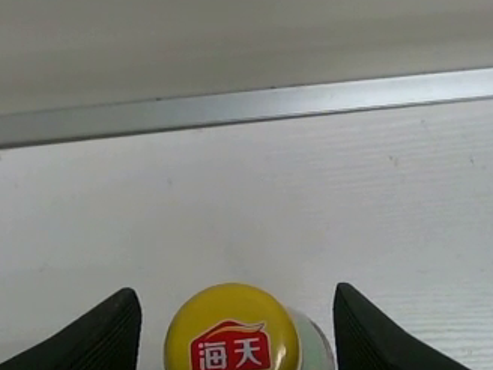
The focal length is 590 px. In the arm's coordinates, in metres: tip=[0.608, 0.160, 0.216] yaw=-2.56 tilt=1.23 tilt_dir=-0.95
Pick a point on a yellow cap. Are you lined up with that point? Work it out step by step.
Yellow cap: at (230, 351)
Going straight down, the gripper lands at: (235, 300)
Offset right in the image: about 0.000 m
Offset up in the image: about -0.013 m
Image right, in the arm's axes = (cos(yaw), sin(yaw)) = (cos(-2.56), sin(-2.56)) = (-0.836, -0.549)
Image up, in the arm's axes = (-sin(yaw), cos(yaw)) = (0.549, -0.836)
Move = offset right * image right + offset up * image up = 0.000 * (-0.836, -0.549) + (-0.013) * (0.549, -0.836) = (-0.007, 0.011) m
Goal = tip + move = (0.608, 0.160) + (-0.007, 0.011) = (0.601, 0.171) m
Length of the move = sqrt((-0.007)^2 + 0.011^2) = 0.013 m
Lined up (within 0.02 m)? 0.013 < 0.02, so yes
